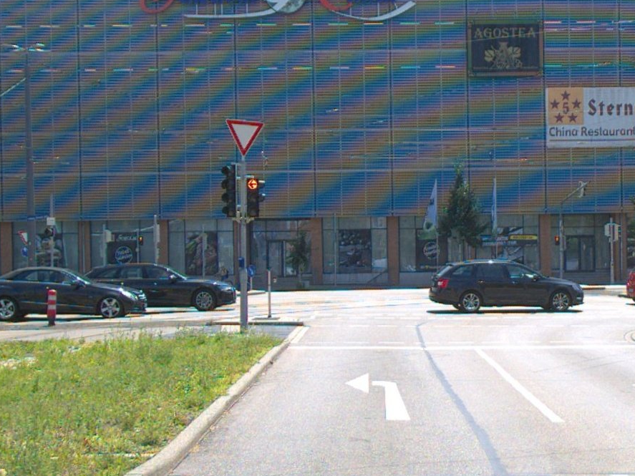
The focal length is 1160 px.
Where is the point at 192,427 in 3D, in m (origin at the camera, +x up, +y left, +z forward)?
(-1.66, 1.13, 10.82)

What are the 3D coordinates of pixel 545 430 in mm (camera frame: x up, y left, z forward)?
(-1757, -2164, 10856)

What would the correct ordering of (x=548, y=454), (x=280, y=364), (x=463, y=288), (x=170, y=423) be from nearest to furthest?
(x=548, y=454), (x=170, y=423), (x=280, y=364), (x=463, y=288)

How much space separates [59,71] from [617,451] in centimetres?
7710

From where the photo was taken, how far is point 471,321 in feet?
99.8

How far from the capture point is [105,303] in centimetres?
3269

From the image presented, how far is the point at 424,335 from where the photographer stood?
24.9m

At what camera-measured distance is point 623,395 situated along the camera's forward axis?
543 inches

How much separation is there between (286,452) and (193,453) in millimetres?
760

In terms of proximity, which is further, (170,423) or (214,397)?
(214,397)

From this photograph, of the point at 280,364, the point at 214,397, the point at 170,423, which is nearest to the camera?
the point at 170,423

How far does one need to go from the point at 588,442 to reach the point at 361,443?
205cm

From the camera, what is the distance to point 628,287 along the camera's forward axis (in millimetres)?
37087

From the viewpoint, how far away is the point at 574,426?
11139 millimetres

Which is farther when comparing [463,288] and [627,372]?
[463,288]

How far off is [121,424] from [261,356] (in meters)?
7.66

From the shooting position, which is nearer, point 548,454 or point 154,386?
point 548,454

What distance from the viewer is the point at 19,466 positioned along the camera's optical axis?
814cm

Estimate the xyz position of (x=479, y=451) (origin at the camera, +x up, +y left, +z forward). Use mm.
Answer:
(-1735, -1371, 9741)

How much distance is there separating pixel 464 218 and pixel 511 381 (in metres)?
57.0

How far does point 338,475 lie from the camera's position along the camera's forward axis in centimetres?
871

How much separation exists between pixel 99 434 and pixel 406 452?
2.52 m

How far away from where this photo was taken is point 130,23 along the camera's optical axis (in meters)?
82.6
